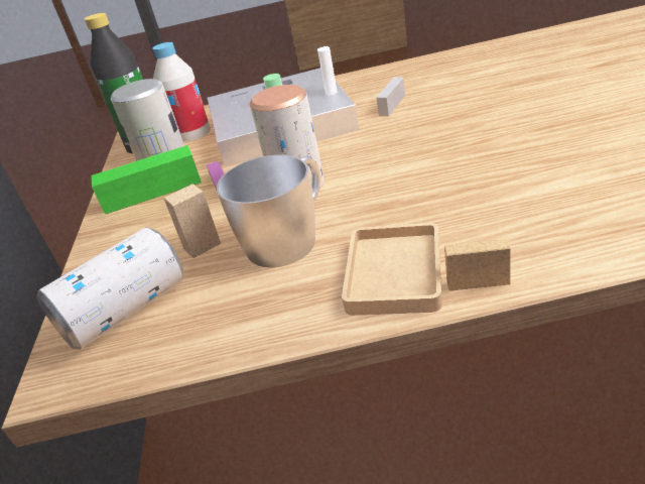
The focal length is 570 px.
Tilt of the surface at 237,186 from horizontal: 88 deg
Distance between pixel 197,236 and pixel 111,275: 117 mm
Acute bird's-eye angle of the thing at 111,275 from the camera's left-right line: 45 deg
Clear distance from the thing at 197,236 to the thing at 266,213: 26 mm
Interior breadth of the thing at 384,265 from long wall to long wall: 79 mm
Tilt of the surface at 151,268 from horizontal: 66 deg
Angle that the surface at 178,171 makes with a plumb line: 0 deg
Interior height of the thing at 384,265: 12 mm
